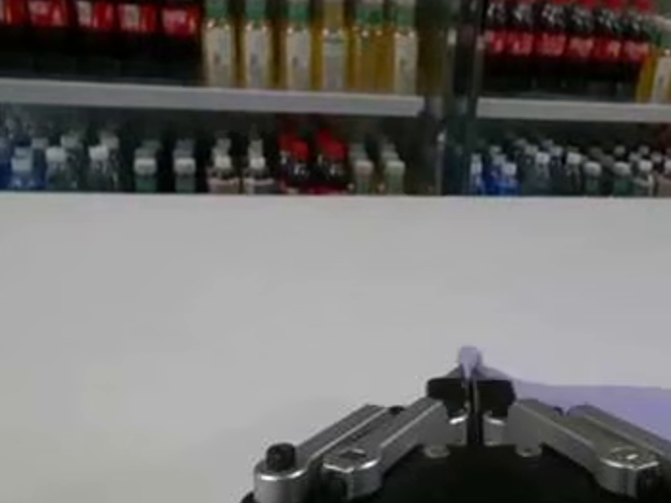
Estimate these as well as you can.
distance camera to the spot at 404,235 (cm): 48.1
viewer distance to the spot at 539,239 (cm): 48.6
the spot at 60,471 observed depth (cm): 26.8
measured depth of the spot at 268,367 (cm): 33.0
